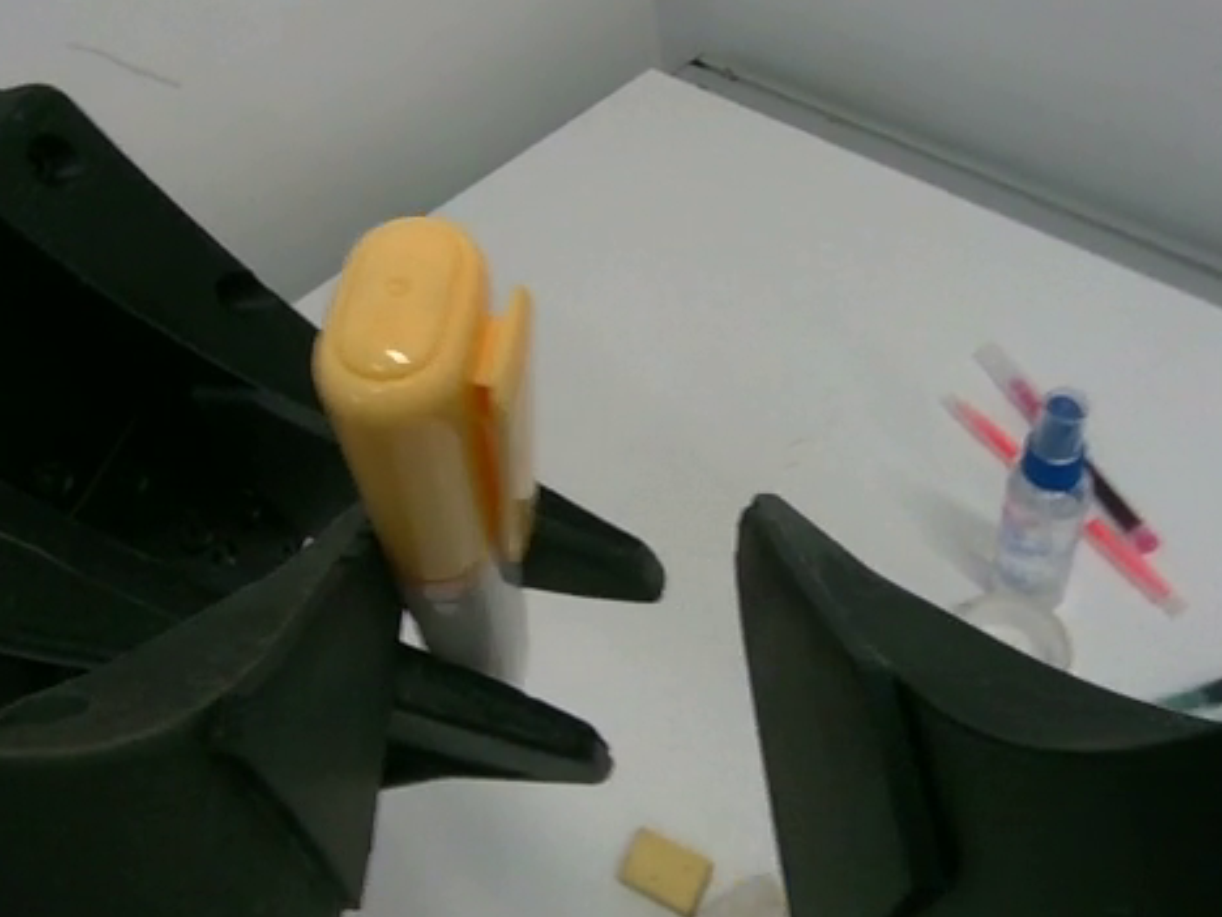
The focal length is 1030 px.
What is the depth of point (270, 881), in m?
0.09
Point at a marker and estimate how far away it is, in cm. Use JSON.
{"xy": [424, 377], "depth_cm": 8.8}
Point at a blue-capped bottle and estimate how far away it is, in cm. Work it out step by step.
Location: (1045, 508)
Opposite edges: (1010, 486), (1088, 505)
Size in the image = sqrt((1088 - 1010)^2 + (505 - 486)^2) = 80 px
Real size ≈ 3.0 cm
Distance = focal length * real size / size in the image = 1030 * 3.0 / 80 = 38.6 cm
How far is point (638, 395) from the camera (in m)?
0.59
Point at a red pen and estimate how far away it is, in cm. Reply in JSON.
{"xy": [1126, 560], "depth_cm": 46.2}
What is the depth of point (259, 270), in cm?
80.0
